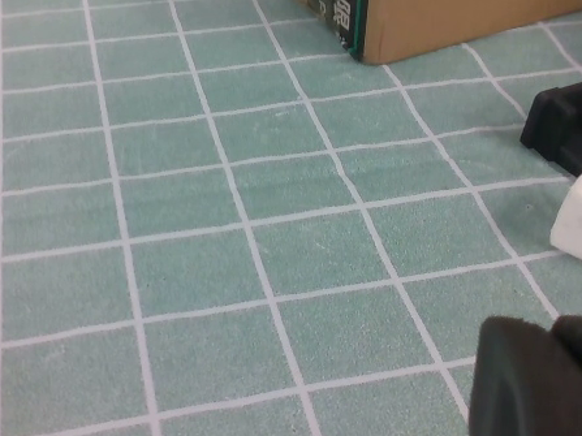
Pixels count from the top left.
Work out how far the point at 525,129 is from the camera's viewpoint.
[A] 52.5 cm
[B] 25.0 cm
[C] 36.2 cm
[D] 76.2 cm
-> [C] 36.2 cm
Report the depth value at the point at 436,129.
[A] 7.9 cm
[B] 37.0 cm
[C] 17.1 cm
-> [B] 37.0 cm
Has the point at 241,241 got more than 40 cm of space between it and the camera?
[A] No
[B] Yes
-> [A] No
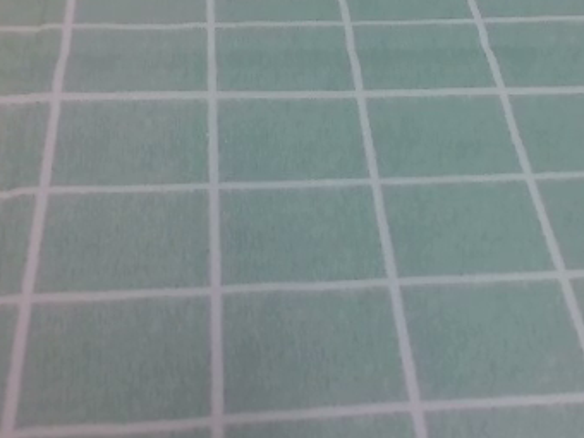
Work out how far the point at 292,122 is from the camera's viewpoint.
[A] 139.3 cm
[B] 275.5 cm
[C] 35.6 cm
[D] 70.4 cm
-> [C] 35.6 cm
Report the depth value at the point at 550,48.
[A] 69.7 cm
[B] 40.3 cm
-> [B] 40.3 cm
Has the point at 296,327 got more than 10 cm of space between it and the camera?
[A] Yes
[B] No
-> [A] Yes
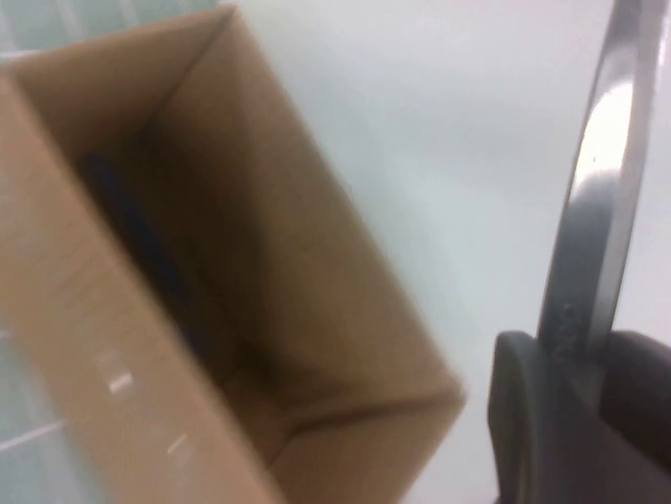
Work out how far the point at 533,351 is from the camera's viewpoint.
[A] 10.9 cm
[B] 7.3 cm
-> [A] 10.9 cm
Report the depth value at the point at 592,337.
[A] 43.6 cm
[B] 5.3 cm
[C] 21.6 cm
[D] 10.7 cm
-> [D] 10.7 cm
Has the point at 410,45 got more than 60 cm of space between it and the camera?
[A] Yes
[B] No
-> [B] No
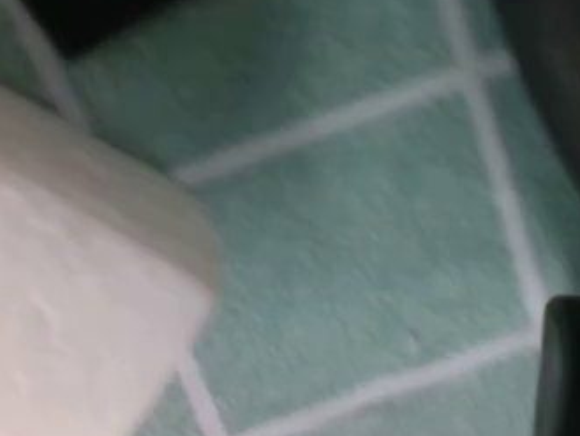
Work out how far the point at 395,334 is from the camera's viewpoint.
[A] 3.4 cm
[B] 1.6 cm
[C] 14.6 cm
[D] 7.0 cm
-> [C] 14.6 cm
Report the depth value at the point at 133,297.
[A] 2.8 cm
[B] 11.4 cm
[C] 7.1 cm
[D] 4.5 cm
-> [B] 11.4 cm
Has the point at 311,90 got more than 30 cm of space between it and the camera?
[A] Yes
[B] No
-> [B] No
